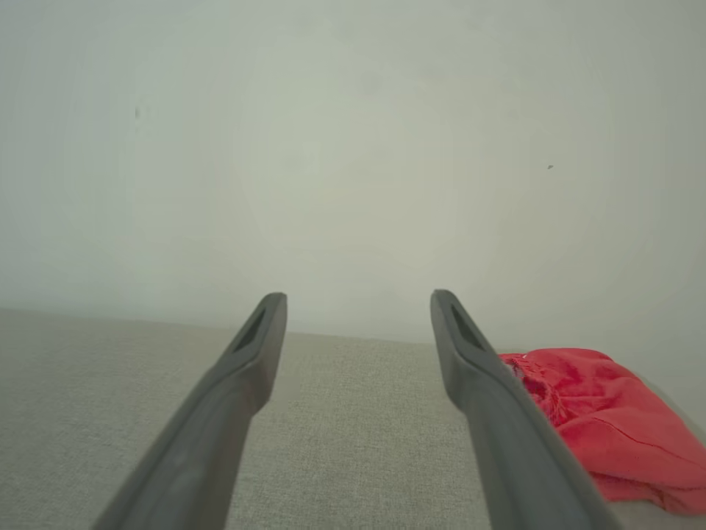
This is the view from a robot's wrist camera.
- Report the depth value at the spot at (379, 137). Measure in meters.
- The spot at (379, 137) sits 0.499 m from the camera.
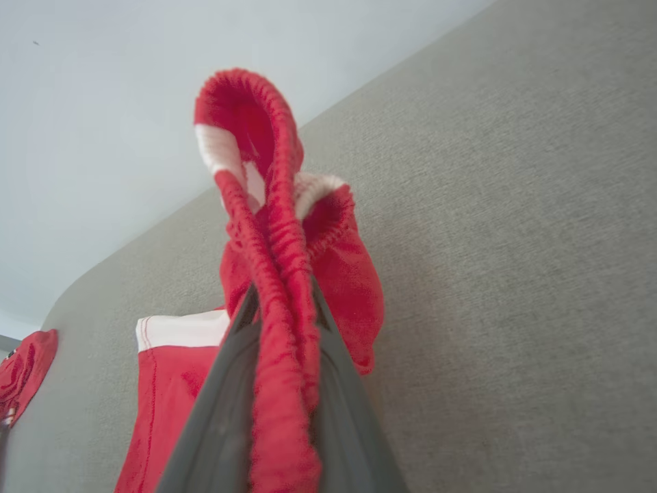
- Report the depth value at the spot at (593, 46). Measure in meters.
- The spot at (593, 46) sits 0.223 m from the camera.
